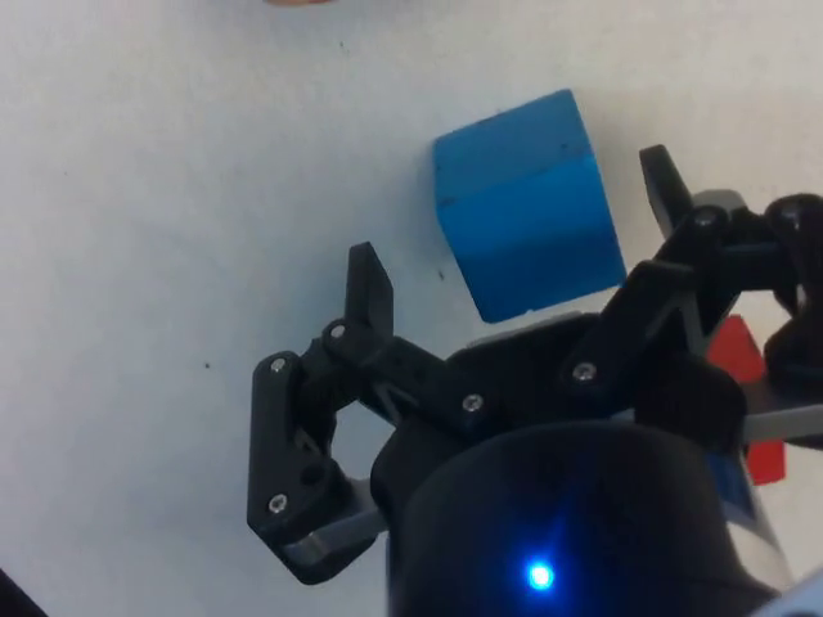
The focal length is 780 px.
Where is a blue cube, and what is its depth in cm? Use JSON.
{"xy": [524, 217], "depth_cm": 23.7}
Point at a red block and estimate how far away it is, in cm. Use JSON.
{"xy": [733, 352], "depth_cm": 30.7}
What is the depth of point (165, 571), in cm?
43.8
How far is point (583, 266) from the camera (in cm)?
24.6
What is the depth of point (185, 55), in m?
0.260
